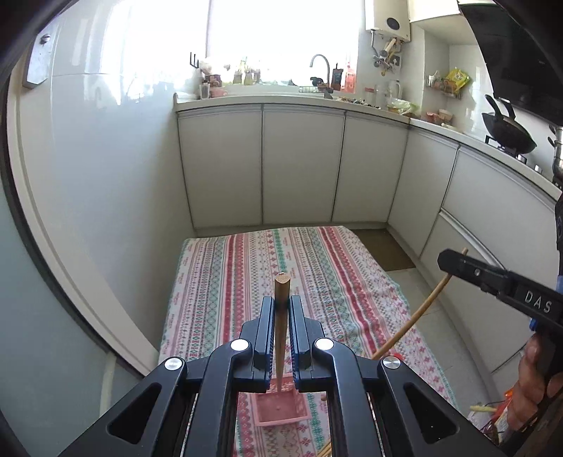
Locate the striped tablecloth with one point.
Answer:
[274,266]

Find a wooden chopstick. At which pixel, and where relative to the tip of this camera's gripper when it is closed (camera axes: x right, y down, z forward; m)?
(280, 330), offset (-0.001, 0.018, -0.002)

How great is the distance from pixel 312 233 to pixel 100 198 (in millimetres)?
648

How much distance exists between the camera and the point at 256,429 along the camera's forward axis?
272 mm

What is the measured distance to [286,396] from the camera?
1.071 ft

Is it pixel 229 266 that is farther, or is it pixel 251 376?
pixel 229 266

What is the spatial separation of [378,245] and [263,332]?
129.8cm

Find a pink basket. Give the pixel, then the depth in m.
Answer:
[277,409], 0.305 m

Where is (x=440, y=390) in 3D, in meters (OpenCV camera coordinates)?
(0.344, 0.312, 0.298)

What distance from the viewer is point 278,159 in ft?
3.250

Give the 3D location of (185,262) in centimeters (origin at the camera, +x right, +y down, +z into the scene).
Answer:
(-28.9, 4.6, 60.2)

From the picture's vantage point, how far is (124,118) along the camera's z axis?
39.8 cm

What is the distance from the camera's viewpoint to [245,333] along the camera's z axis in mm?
91

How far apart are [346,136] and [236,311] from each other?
0.946 meters

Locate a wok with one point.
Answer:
(508, 132)

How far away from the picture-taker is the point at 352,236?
0.735 m

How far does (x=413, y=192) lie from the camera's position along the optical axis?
1.003 meters

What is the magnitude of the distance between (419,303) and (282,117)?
109.9 cm

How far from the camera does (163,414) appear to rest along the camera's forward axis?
0.138 feet

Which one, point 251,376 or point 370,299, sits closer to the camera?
point 251,376

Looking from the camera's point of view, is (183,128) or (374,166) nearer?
(183,128)
